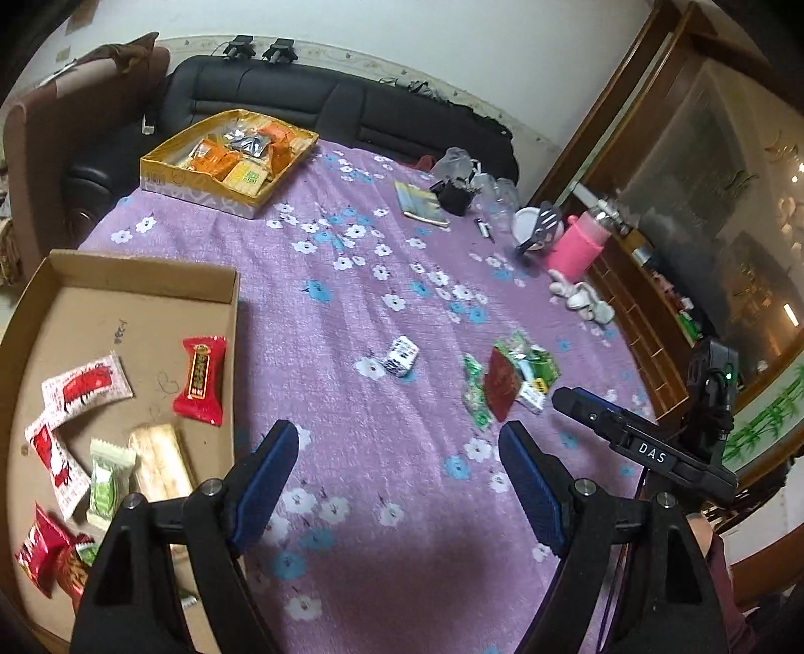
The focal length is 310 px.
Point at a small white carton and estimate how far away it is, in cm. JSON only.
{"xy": [401, 356], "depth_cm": 26.2}
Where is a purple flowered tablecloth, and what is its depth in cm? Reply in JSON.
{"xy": [352, 302], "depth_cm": 29.3}
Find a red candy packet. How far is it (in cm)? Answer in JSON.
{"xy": [201, 380], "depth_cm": 17.2}
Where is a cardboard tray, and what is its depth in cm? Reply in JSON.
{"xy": [136, 274], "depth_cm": 18.2}
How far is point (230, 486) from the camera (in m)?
0.070
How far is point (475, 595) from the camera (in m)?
0.166
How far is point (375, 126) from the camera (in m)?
1.141
